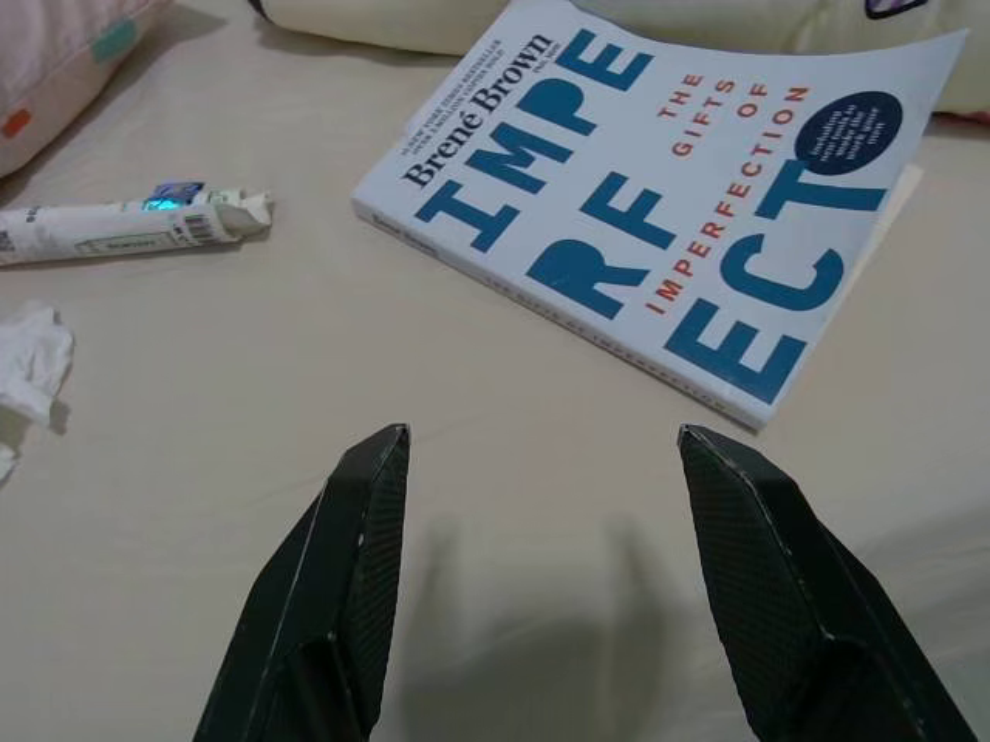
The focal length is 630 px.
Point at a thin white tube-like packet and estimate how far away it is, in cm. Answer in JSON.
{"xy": [187, 215], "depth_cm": 27.0}
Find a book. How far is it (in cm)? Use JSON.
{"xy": [682, 201], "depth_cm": 24.9}
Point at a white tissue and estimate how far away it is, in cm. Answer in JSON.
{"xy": [36, 343], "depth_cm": 24.8}
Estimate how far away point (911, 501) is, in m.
0.199
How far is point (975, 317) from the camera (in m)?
0.230
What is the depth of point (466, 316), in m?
0.246
